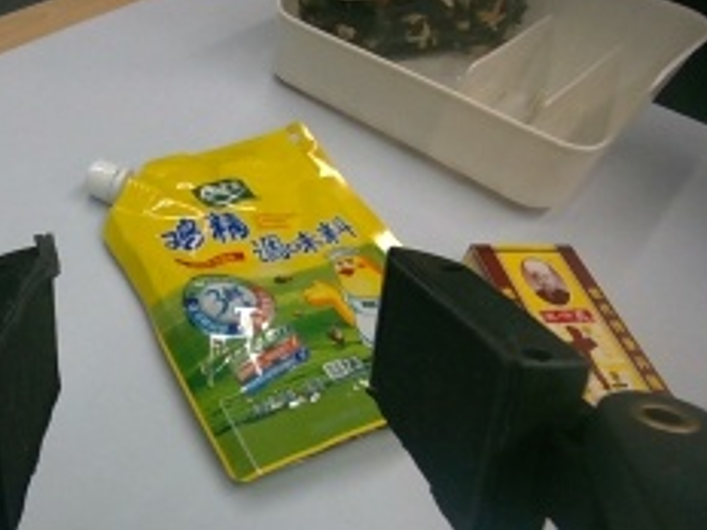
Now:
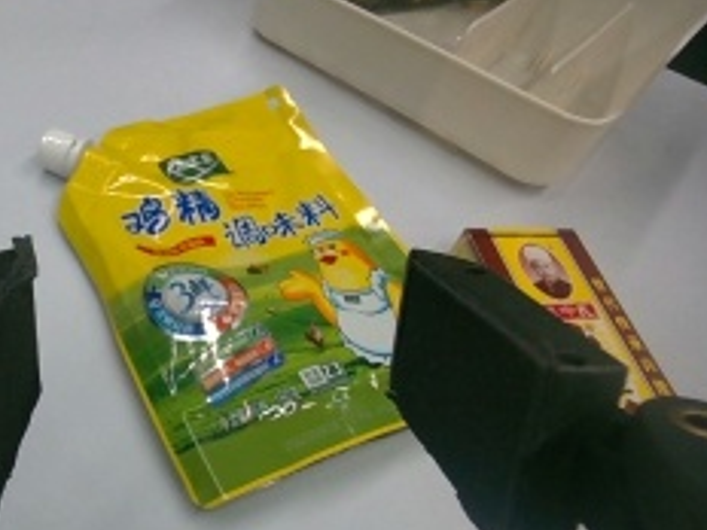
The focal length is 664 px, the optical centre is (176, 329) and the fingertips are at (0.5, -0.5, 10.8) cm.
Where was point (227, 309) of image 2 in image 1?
[257, 313]
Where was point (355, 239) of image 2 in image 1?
[370, 254]
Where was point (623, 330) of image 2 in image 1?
[617, 332]
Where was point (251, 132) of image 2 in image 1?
[274, 163]
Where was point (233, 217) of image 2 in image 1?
[260, 236]
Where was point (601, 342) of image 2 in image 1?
[597, 343]
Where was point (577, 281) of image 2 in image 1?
[575, 290]
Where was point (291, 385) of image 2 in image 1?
[315, 376]
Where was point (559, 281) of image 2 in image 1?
[557, 290]
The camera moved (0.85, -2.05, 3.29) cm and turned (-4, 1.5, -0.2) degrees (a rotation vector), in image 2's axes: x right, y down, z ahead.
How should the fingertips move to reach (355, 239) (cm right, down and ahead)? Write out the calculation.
Same point in image 1: (370, 254)
Lens distortion: small
With the camera's turn undone = (370, 254) rotated by (4, -1.5, 0.2) degrees = (354, 208)
Parallax in y = 208 − 239 = -31 px
Pixels from centre = 208 − 329 = -121 px
Depth = (focal length × move down − pixels from centre × move ahead) / parallax = (664 × (-2.05) − (-121) × 3.29) / (-31) = (-1361.2 − (-398.09)) / (-31) = -963.11 / (-31) = 31.1 cm
Right of the camera = (x − centre x) × depth / focal length = (355 − 176) × 31.1 / 664 = 8.4 cm
Down from the camera = (y − centre y) × depth / focal length = (239 − 329) × 31.1 / 664 = -4.2 cm
Offset = (right, down, depth) − fingertips = (8.4, -4.2, 31.1) − (0.5, -0.5, 10.8) = (7.9, -3.7, 20.3) cm
Would the fingertips close on that exact spot? no
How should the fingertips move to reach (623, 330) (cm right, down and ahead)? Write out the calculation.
Same point in image 1: (617, 332)
Lens distortion: small
With the camera's turn undone = (617, 332) rotated by (4, -1.5, 0.2) degrees = (593, 287)
Parallax in y = 287 − 330 = -43 px
Pixels from centre = 287 − 329 = -42 px
Depth = (focal length × move down − pixels from centre × move ahead) / parallax = (664 × (-2.05) − (-42) × 3.29) / (-43) = (-1361.2 − (-138.18)) / (-43) = -1223.02 / (-43) = 28.4 cm
Right of the camera ≈ 19.3 cm
Down from the camera ≈ 0.0 cm
Offset = (right, down, depth) − fingertips = (19.3, 0.0, 28.4) − (0.5, -0.5, 10.8) = (18.8, 0.5, 17.6) cm
Would the fingertips close on that exact spot? no
